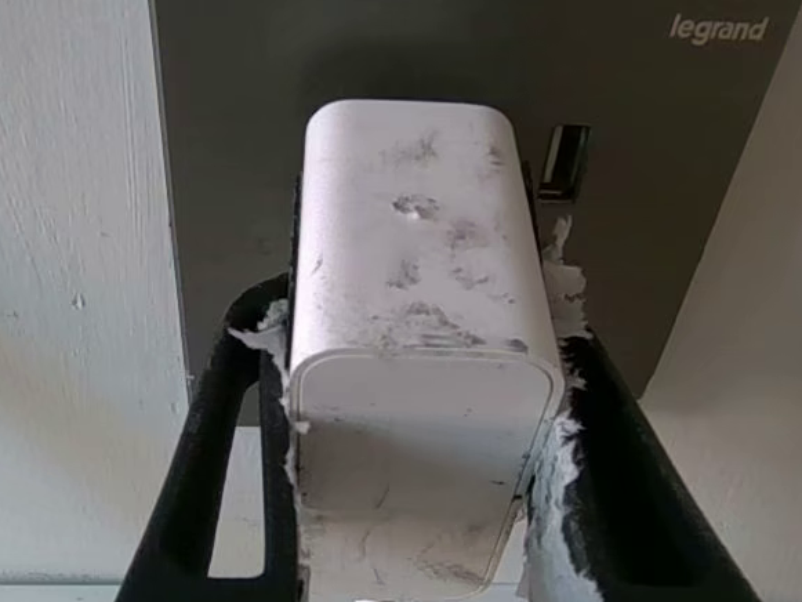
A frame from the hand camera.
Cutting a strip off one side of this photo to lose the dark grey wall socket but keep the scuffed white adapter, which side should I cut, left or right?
right

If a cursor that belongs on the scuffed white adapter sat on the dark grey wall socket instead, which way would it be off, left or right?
right

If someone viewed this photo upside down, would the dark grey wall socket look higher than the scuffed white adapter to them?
no

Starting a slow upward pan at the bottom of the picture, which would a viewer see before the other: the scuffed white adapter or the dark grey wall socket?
the scuffed white adapter

